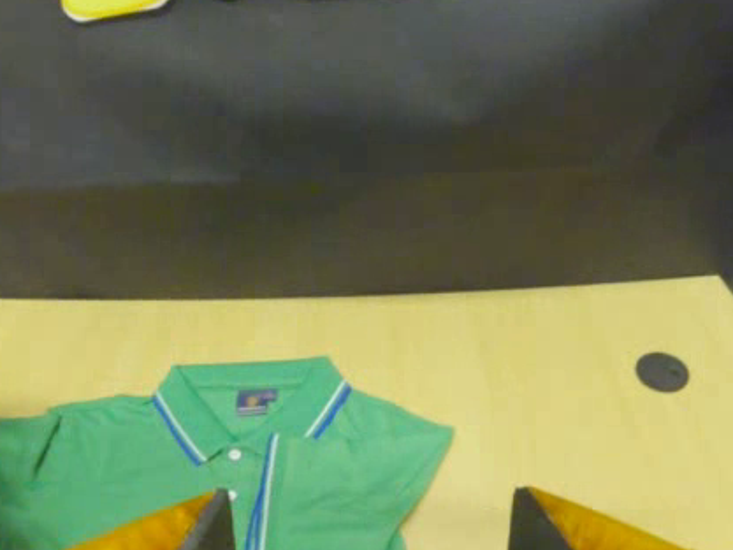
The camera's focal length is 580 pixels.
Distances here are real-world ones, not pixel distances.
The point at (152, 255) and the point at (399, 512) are thirty-seven centimetres apart.
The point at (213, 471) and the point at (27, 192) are thirty-six centimetres apart.
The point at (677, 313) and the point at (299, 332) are forty centimetres apart.
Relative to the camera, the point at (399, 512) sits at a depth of thirty-eight centimetres.
